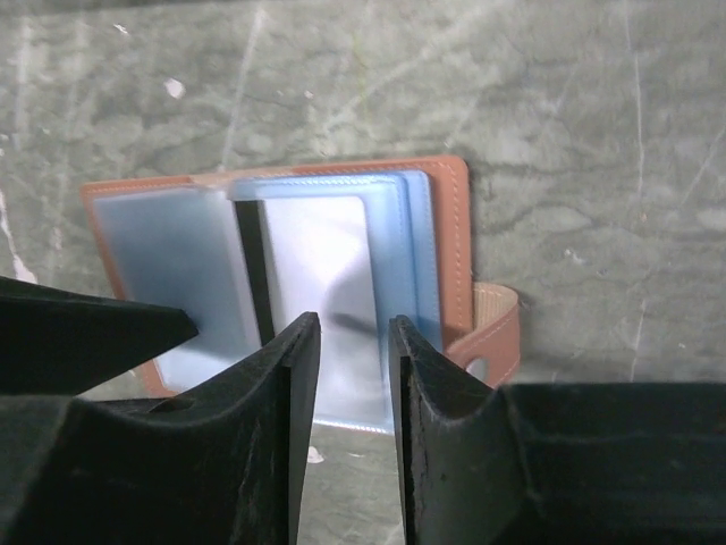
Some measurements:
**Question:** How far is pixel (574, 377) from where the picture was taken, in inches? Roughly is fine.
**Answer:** 6 in

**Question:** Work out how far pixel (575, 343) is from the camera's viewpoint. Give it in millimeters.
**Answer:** 141 mm

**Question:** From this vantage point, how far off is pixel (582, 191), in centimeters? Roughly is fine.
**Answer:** 13 cm

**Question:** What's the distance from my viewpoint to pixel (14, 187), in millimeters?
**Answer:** 212 mm

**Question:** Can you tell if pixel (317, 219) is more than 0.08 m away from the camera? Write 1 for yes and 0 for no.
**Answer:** 1

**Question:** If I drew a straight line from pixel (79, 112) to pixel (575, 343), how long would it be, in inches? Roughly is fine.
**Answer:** 8 in

